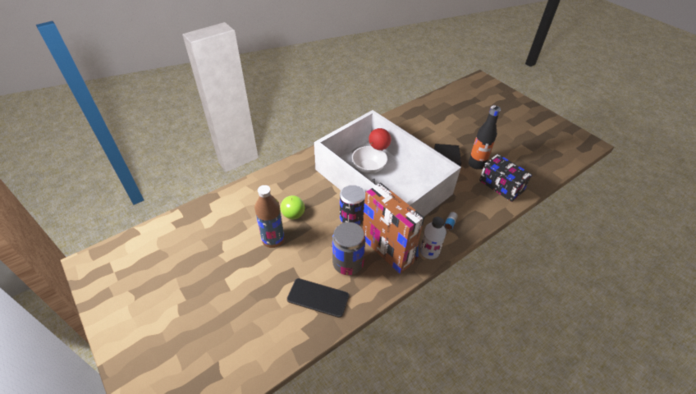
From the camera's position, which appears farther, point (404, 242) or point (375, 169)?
point (375, 169)

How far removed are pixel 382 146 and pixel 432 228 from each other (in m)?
0.383

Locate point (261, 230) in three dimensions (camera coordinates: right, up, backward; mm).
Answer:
(-238, -91, -1152)

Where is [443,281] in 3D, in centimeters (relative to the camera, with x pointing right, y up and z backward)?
(50.2, -44.1, -220.4)

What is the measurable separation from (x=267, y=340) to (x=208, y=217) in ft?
1.467

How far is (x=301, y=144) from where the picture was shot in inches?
114.91

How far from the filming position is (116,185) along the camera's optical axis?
8.583 feet

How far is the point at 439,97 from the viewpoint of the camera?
172.3cm

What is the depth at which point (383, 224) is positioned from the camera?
42.86 inches

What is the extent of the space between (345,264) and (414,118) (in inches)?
29.80

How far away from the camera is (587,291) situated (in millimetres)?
2178

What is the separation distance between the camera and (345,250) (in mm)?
1059

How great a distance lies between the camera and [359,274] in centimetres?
114.8

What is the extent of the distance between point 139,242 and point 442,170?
3.048 ft

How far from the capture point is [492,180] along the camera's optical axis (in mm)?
1352

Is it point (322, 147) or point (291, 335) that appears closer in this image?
point (291, 335)

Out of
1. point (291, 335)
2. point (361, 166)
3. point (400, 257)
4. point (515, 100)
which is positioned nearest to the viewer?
point (291, 335)

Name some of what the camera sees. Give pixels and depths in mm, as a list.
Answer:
- bottle (484,140): 1346 mm
- box (505,177): 1309 mm
